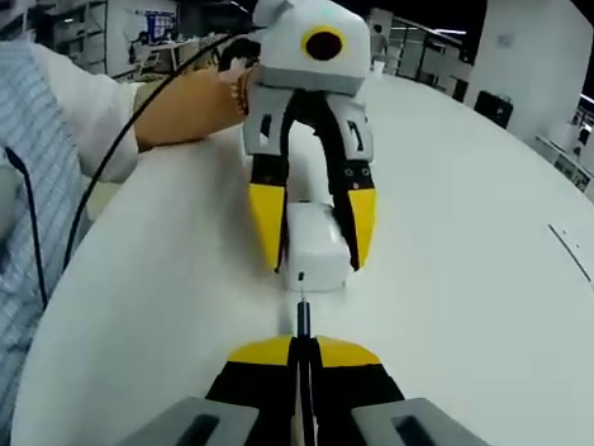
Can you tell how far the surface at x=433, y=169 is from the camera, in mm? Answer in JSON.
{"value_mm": 351}

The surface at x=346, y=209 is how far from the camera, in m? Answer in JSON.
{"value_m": 0.166}

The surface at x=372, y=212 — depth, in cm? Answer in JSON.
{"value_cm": 16.3}

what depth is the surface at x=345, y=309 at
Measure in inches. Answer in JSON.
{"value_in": 6.2}

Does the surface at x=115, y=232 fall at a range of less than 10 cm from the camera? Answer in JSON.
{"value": false}

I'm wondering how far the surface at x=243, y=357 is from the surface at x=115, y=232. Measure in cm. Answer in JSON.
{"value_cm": 16.5}

